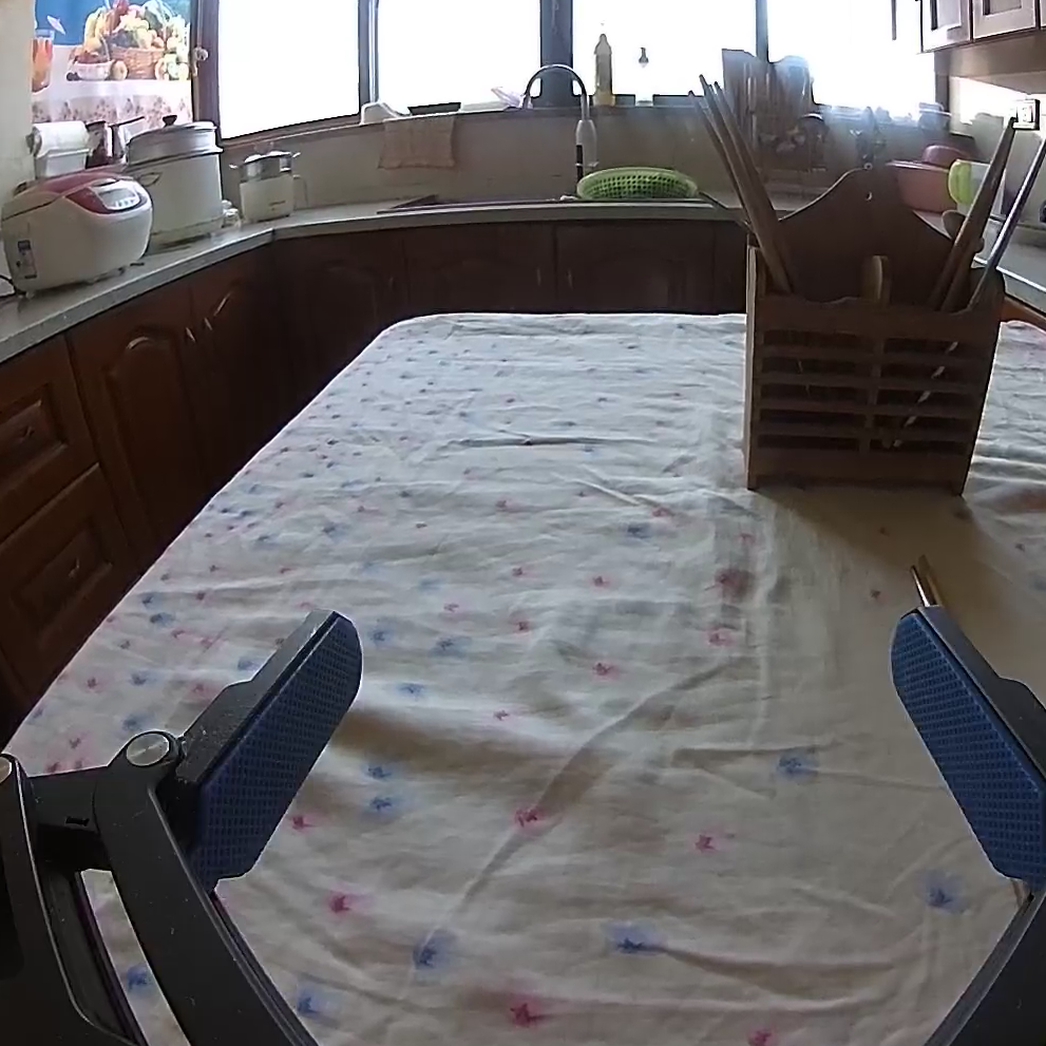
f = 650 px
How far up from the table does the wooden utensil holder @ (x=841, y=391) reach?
10.3 cm
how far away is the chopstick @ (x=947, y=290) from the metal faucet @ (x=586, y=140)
152.5 cm
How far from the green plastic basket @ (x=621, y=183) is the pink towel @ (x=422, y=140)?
75.0 cm
